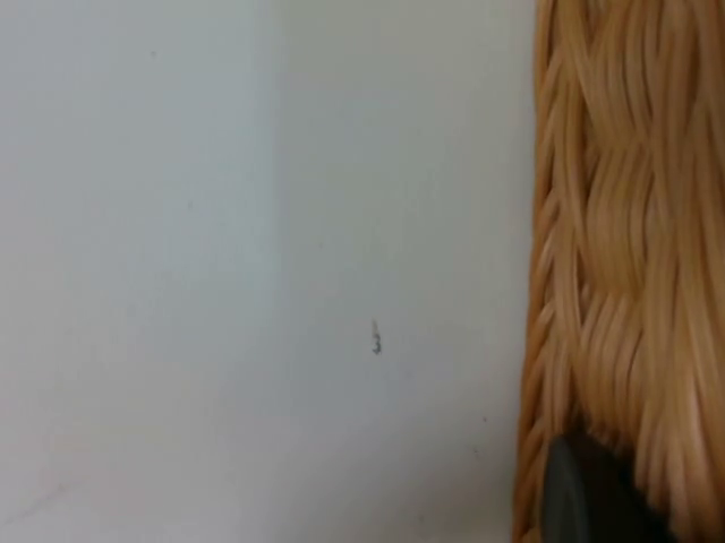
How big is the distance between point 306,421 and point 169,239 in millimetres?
45

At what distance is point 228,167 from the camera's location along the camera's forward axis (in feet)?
0.42

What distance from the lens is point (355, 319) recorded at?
0.14 m

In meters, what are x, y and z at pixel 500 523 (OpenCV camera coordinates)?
(0.029, 0.052, 0.153)

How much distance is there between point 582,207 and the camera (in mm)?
122

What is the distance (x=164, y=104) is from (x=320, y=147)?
0.096 ft

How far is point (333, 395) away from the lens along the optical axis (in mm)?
140

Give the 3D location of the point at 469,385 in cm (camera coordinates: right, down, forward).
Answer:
(2.2, 2.2, 14.9)

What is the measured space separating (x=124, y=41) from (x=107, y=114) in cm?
1.3

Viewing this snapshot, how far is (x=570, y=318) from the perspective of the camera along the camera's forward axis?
124 mm

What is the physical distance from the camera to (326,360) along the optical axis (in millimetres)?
139

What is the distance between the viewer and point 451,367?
0.482 ft

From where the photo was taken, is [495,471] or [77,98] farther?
[495,471]

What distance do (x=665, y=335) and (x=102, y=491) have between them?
9.9 centimetres

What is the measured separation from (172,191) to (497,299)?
7.0cm

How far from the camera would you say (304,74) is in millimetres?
132

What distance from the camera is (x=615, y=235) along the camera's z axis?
11.2 cm

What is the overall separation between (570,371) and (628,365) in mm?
16

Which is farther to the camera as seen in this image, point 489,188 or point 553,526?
point 489,188

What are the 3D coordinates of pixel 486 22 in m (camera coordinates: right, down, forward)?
(0.024, -0.053, 0.140)

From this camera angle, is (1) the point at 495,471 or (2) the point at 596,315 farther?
(1) the point at 495,471
